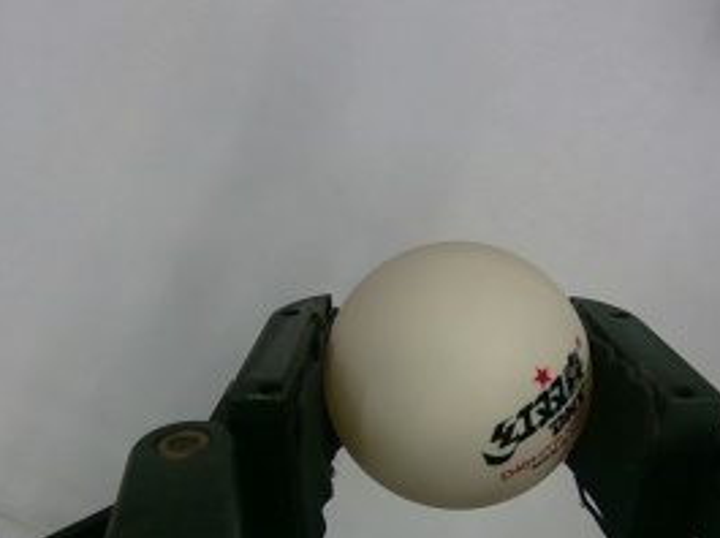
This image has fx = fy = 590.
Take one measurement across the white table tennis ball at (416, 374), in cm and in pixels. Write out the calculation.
True size ≈ 3.9 cm
Edges: (324, 374), (588, 374)
Apparent size = 588 - 324 = 264 px
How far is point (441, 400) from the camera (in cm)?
7.9
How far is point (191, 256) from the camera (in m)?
0.246
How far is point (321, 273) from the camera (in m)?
0.246
